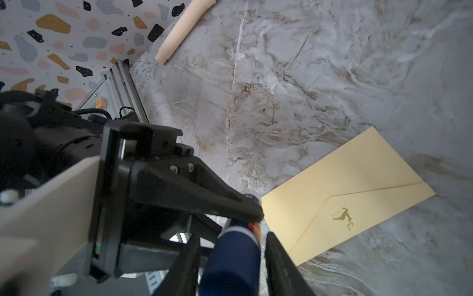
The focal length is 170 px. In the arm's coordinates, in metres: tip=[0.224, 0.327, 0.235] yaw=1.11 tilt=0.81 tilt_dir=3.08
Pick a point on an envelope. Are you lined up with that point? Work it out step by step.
Envelope: pixel (362, 184)
Spot straight below the gripper: (231, 241)
Error right in the image ≈ 0.126 m
Error up in the image ≈ 0.036 m
Image right, in the arm's axes = (cos(yaw), sin(yaw)) = (cos(1.11), sin(1.11)) = (0.445, 0.896)
Image up, in the arm's axes = (-sin(yaw), cos(yaw)) = (-0.896, 0.445)
Move = error right · image right + error up · image up = 0.126 · (0.445, 0.896) + 0.036 · (-0.896, 0.445) = (0.024, 0.129) m
New position = tip + move = (0.224, 0.327) + (0.024, 0.129) = (0.248, 0.456) m
Length of the move = √(0.024² + 0.129²) = 0.131 m
Lined up (within 0.02 m)? 0.131 ≥ 0.02, so no
